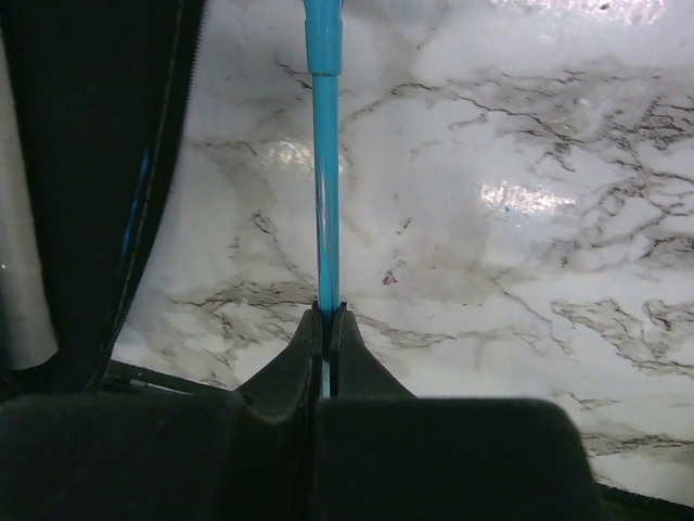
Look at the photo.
Depth to point [552, 480], please. In millimeters, please. Number only.
=> 30
How far does point [310, 326] lie from the point of view of this shot? In millimeters, please. Number only.
=> 125
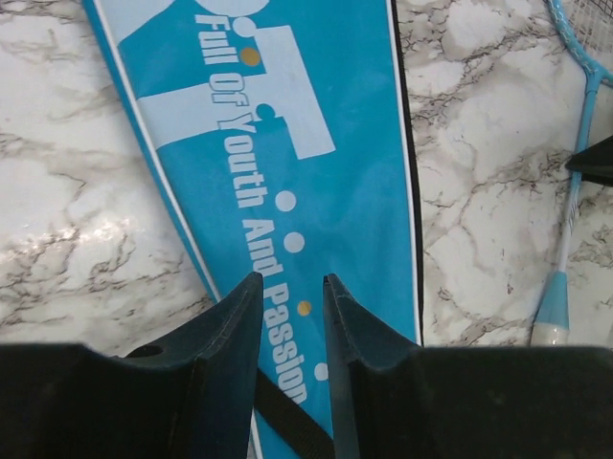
Depth to point [108, 421], please. In millimeters, please. Number only.
=> 43
How far does point [448, 277] lie from the point of view of this shot? In millimeters, please. Number only.
=> 289
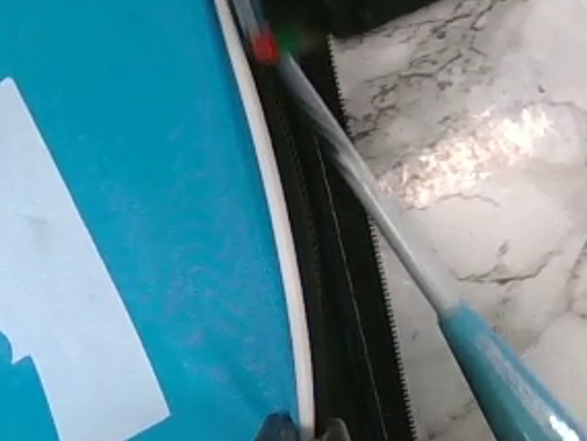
Depth to point [141, 112], please. In millimeters, please. Number only.
=> 171
How far does point [520, 246] lie from the point of view of this shot? In millimeters, please. Number only.
=> 254
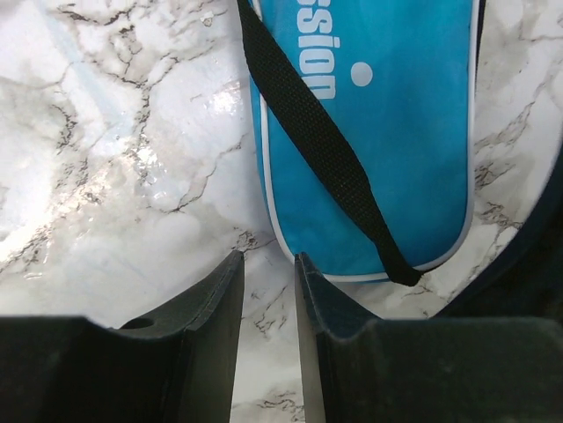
Depth to point [216, 118], please. In millimeters, please. Number only.
=> 171
How far does point [276, 202] lie from the point of view of this shot? In millimeters, please. Number only.
=> 160
